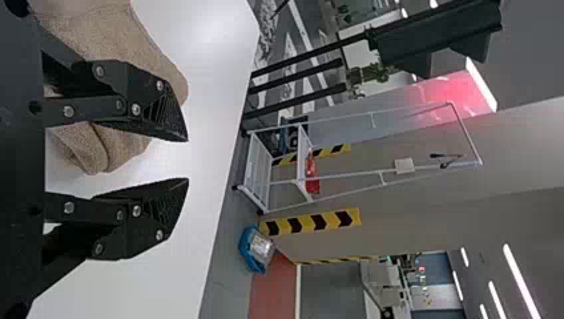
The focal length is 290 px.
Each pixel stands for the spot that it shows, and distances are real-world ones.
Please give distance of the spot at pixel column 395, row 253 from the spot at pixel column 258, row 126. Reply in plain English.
Approximately 1.64m.
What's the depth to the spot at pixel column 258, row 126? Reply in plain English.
Close to 2.71m.
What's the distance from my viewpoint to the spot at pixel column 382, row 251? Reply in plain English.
I'd say 2.45m.
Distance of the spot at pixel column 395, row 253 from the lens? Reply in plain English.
Around 2.45m.
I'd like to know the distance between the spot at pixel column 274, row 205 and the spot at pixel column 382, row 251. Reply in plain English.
1.01m
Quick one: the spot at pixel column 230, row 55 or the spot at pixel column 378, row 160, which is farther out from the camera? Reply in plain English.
The spot at pixel column 378, row 160, by depth.
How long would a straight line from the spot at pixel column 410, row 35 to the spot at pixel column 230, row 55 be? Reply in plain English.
Around 1.64m.
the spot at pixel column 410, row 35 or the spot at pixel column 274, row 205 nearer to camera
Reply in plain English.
Looks like the spot at pixel column 410, row 35.
